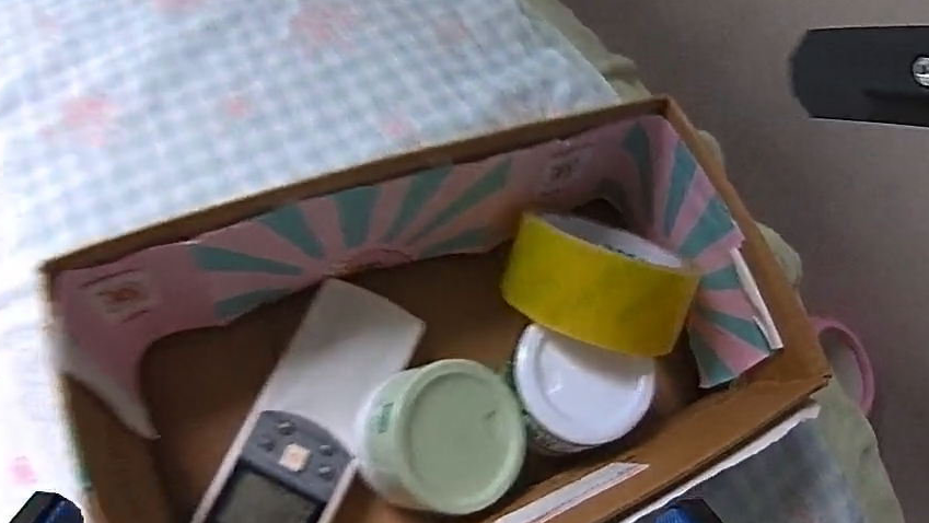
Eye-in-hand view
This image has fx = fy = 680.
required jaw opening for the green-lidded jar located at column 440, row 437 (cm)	8
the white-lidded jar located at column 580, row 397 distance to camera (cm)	30
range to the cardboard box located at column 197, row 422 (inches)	13
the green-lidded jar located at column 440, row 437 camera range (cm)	29
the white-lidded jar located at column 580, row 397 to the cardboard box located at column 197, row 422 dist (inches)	7
